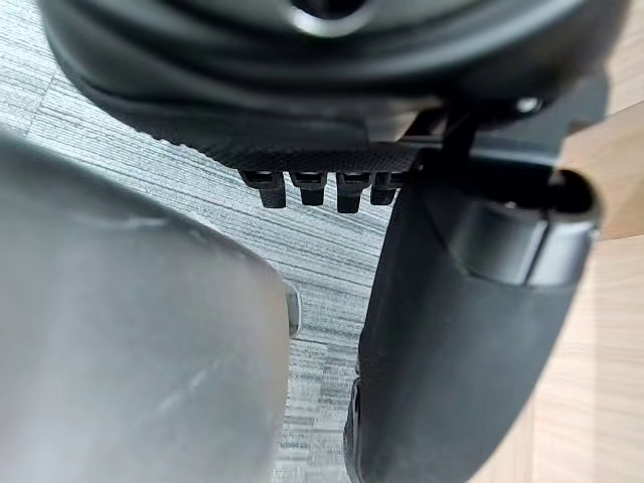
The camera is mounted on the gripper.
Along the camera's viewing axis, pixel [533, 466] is 573 mm out.
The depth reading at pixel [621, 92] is 294 mm.
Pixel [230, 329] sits 92 mm from the camera.
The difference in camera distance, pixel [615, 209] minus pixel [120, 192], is 392 mm.
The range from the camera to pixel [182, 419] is 74 mm.
